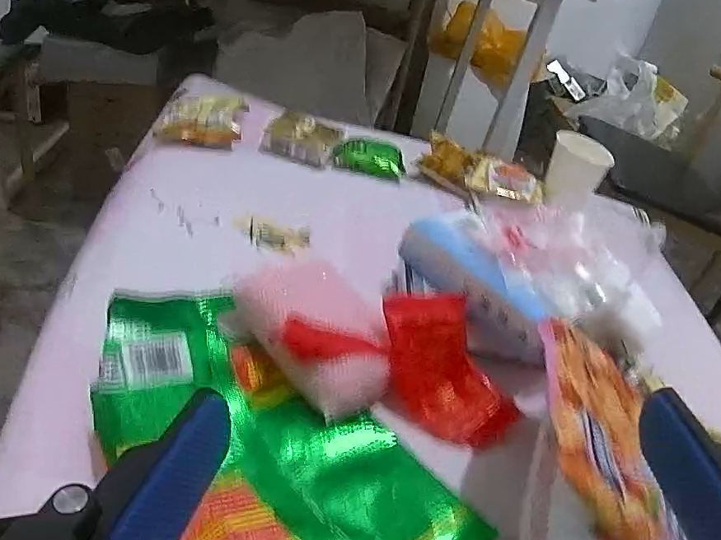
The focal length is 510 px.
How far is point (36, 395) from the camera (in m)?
0.218
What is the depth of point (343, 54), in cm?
127.5
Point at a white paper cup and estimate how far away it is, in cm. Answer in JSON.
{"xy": [577, 165], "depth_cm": 54.1}
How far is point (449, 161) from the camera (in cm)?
54.4
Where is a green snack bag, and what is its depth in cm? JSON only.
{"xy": [320, 533], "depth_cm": 21.0}
